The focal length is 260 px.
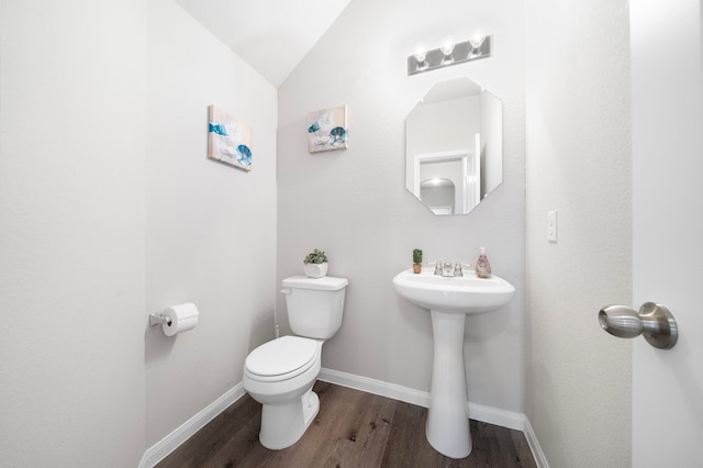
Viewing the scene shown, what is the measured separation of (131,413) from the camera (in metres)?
1.06

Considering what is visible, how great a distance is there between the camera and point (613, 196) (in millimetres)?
660

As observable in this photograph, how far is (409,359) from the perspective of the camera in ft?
5.18

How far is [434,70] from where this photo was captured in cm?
153

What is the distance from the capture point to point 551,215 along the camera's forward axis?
3.34 ft

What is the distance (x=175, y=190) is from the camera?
48.8 inches

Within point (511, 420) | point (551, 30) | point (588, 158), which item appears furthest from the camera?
point (511, 420)

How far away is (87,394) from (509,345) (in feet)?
6.05

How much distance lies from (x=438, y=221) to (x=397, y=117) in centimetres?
70

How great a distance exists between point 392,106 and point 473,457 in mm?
1917

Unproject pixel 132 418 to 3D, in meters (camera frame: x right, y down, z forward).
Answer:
(-0.91, 0.76, 1.06)

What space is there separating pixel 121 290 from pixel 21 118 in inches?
24.7

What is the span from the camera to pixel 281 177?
6.30ft

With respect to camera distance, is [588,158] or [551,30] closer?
[588,158]

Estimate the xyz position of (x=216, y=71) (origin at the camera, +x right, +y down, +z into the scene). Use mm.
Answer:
(-761, -917, 1452)

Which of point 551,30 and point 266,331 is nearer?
point 551,30

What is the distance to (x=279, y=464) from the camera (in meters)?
1.15

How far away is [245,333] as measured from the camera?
5.41ft

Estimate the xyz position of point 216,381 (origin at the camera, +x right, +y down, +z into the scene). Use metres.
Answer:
(-0.77, 0.84, 1.46)

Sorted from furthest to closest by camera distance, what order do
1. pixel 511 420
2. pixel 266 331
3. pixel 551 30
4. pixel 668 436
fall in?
pixel 266 331 → pixel 511 420 → pixel 551 30 → pixel 668 436

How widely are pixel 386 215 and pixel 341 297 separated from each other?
594 mm

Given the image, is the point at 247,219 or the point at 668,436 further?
the point at 247,219

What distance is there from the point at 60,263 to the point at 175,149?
648 mm
